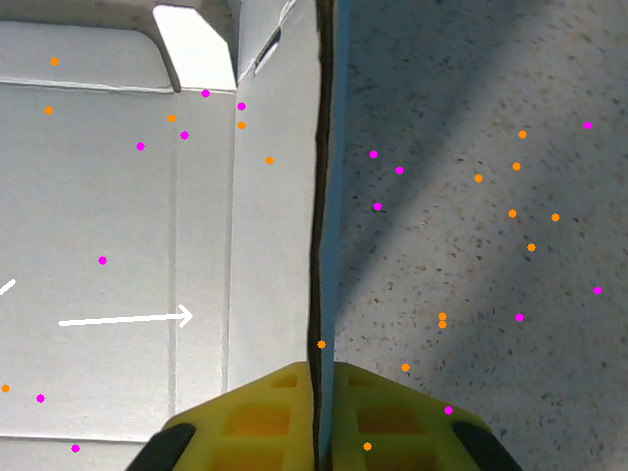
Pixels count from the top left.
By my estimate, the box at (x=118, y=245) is 20 cm from the camera.
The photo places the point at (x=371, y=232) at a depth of 20 cm.
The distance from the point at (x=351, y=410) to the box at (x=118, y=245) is 18 cm.
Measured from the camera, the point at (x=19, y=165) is 19 cm away.
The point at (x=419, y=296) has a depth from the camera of 21 cm.
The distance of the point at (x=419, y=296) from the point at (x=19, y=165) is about 22 cm.
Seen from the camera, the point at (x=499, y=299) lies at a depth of 21 cm.
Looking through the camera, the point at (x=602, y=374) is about 21 cm away.
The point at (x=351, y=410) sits 7 cm from the camera.
